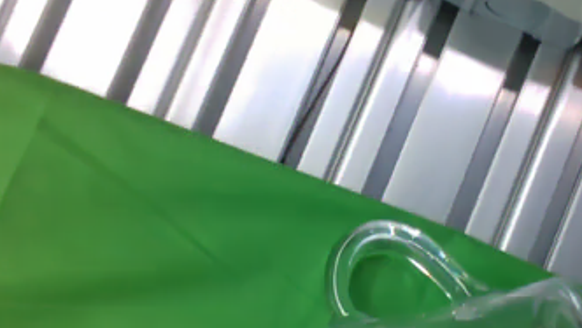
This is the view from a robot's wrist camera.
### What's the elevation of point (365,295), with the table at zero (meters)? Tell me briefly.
Relative to the table, the height of point (365,295) is 0.000 metres.

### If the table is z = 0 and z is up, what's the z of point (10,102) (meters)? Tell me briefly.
Point (10,102) is 0.017 metres above the table.

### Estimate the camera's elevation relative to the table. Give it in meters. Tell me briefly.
The lens's height over the table is 0.347 metres.

